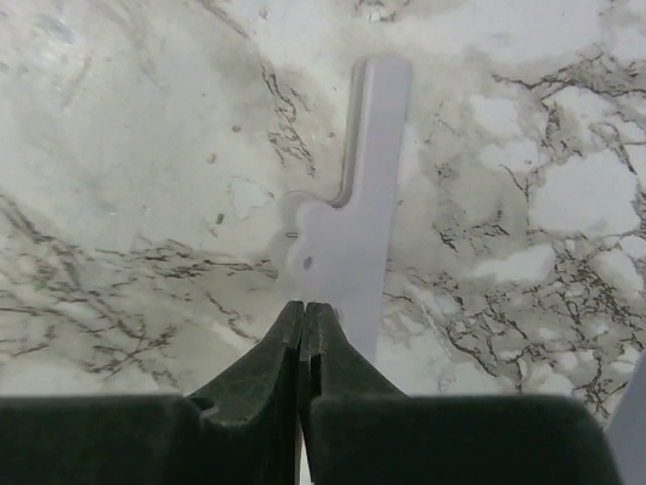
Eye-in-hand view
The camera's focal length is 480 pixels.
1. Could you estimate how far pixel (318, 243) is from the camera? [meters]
0.191 m
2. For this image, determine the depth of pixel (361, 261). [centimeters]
19.7 cm
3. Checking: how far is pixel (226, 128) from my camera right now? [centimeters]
17.6 cm
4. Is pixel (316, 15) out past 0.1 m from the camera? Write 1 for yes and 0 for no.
1
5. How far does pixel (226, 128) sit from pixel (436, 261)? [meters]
0.102 m
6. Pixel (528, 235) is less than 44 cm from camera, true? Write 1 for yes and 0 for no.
1
